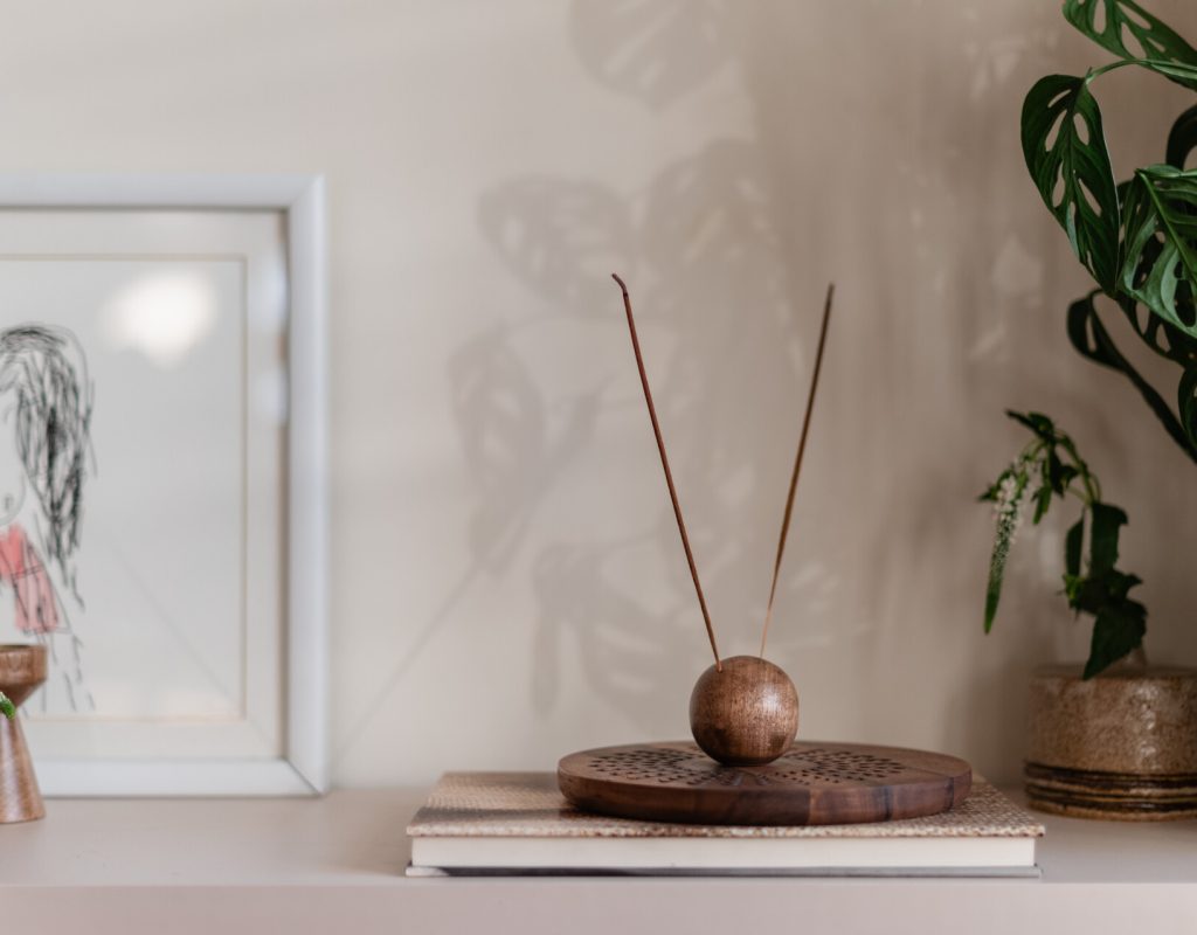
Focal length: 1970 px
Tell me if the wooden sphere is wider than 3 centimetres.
yes
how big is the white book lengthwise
approx. 27.0 centimetres
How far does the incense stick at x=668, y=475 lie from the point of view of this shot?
approx. 93.9 centimetres
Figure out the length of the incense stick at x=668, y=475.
approx. 19.5 centimetres
